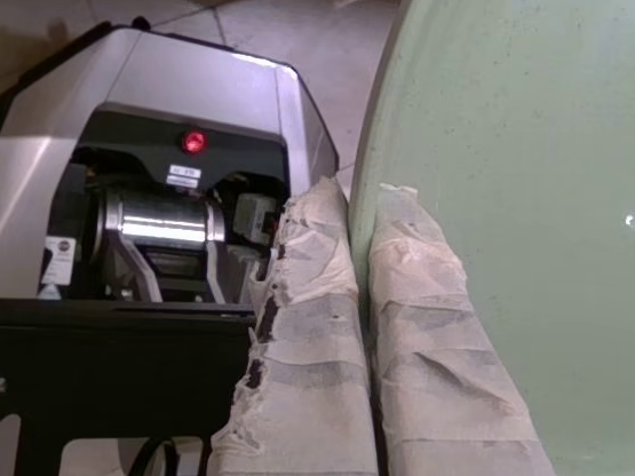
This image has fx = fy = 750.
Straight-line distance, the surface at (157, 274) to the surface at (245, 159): 7 inches.
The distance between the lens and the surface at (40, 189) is 33 inches.
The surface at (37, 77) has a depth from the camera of 33 inches.
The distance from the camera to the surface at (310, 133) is 39 inches.
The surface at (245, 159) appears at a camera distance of 37 inches.
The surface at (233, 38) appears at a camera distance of 45 inches.
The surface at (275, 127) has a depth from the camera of 37 inches.
